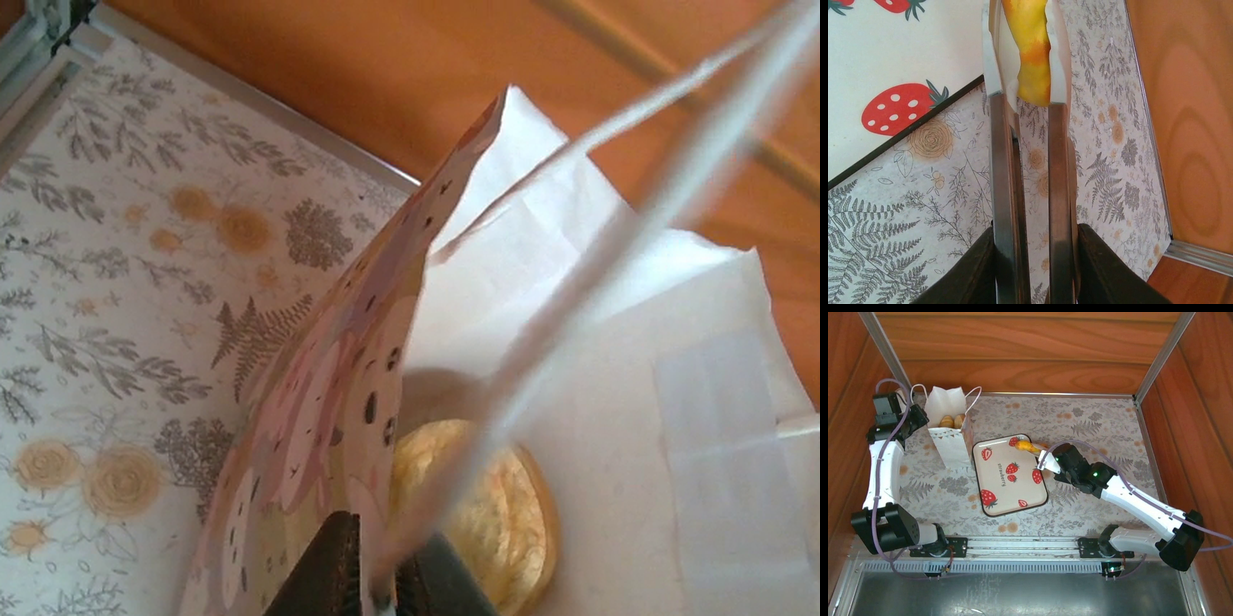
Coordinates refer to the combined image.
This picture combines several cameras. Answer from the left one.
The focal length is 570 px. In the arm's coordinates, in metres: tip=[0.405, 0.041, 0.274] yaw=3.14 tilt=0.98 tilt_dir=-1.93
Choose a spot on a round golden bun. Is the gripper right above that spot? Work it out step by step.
Round golden bun: pixel (490, 506)
Going straight down, the gripper lands at: (160, 583)
Offset right in the picture: about 0.104 m
Offset up in the picture: about 0.027 m
Picture right, in the arm's axes = (cos(yaw), sin(yaw)) = (cos(3.14), sin(3.14)) = (-1.000, 0.002)
Picture up, in the arm's axes = (-sin(yaw), cos(yaw)) = (-0.002, -1.000)
Move = offset right * picture right + offset up * picture up = 0.104 * (-1.000, 0.002) + 0.027 * (-0.002, -1.000) = (-0.104, -0.027) m
New position = tip + move = (0.405, 0.041) + (-0.104, -0.027) = (0.301, 0.014) m
Distance to move = sqrt((-0.104)^2 + (-0.027)^2) = 0.107 m
Lined up (within 0.02 m)? 0.107 >= 0.02, so no
